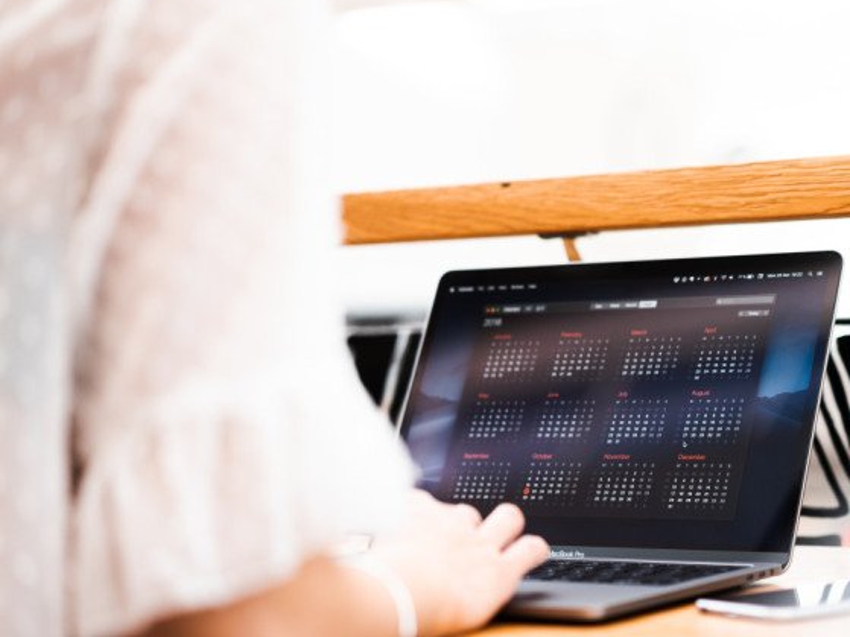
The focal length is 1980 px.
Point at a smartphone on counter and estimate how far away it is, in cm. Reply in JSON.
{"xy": [826, 598], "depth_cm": 119.5}
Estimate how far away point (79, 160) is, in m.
0.93
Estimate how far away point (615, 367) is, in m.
1.45
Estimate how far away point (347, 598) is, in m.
0.97
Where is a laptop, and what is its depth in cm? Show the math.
Pixel: (628, 417)
Edge pixels: (403, 435), (817, 402)
Apparent size = √((817 − 403)² + (435 − 402)²) = 415 px
Actual size ≈ 29.5 cm
Distance from the camera = focal length × actual size / apparent size = 1980 × 29.5 / 415 = 140.7 cm
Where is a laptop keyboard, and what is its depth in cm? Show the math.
Pixel: (624, 572)
Edge pixels: (526, 575), (739, 569)
Apparent size = √((739 − 526)² + (575 − 569)²) = 213 px
Actual size ≈ 13.5 cm
Distance from the camera = focal length × actual size / apparent size = 1980 × 13.5 / 213 = 125.5 cm
